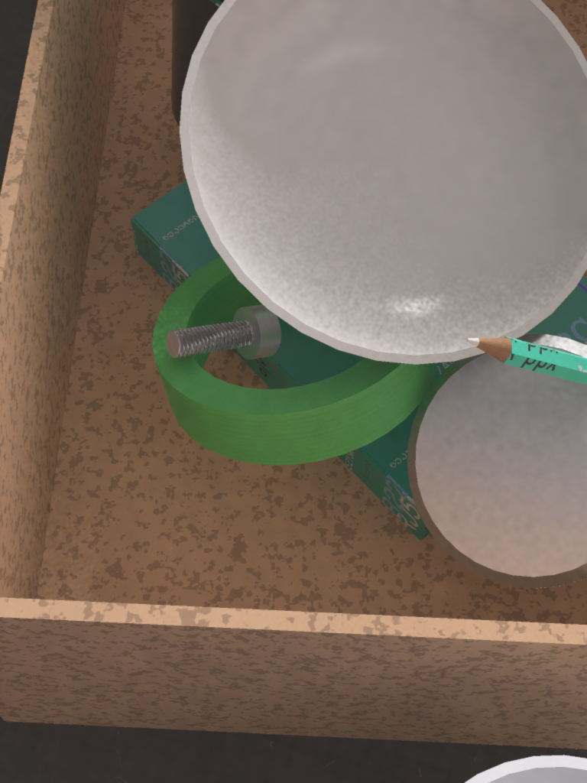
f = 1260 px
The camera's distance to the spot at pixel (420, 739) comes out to 44.4 cm.
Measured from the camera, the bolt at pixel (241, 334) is 44.8 cm away.
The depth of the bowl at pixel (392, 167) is 44.9 cm.
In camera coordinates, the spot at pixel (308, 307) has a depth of 41.9 cm.
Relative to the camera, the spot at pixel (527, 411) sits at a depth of 41.9 cm.
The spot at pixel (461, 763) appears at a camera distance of 44.2 cm.
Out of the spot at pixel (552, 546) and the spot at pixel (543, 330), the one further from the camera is the spot at pixel (543, 330).
